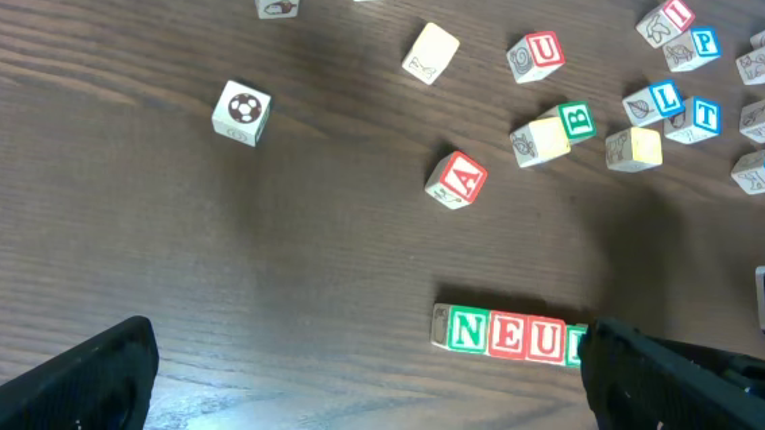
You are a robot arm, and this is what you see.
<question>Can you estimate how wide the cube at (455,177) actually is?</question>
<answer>3.6 centimeters, roughly.</answer>
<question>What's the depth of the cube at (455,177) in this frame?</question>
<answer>It's roughly 31.6 centimeters from the lens.</answer>
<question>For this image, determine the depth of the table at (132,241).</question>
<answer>28.5 centimeters.</answer>
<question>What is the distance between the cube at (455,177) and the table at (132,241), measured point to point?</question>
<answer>Somewhere around 22.3 centimeters.</answer>
